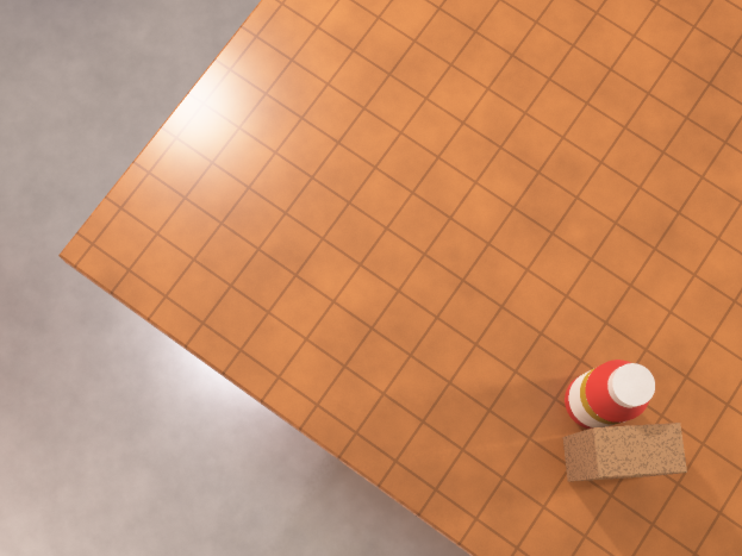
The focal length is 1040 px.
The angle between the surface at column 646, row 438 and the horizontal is 0 deg.
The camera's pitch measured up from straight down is 13 deg.
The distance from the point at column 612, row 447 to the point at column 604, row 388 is 42 mm.
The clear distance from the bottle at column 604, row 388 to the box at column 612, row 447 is 5 mm.
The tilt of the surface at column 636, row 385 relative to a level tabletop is 0 deg.
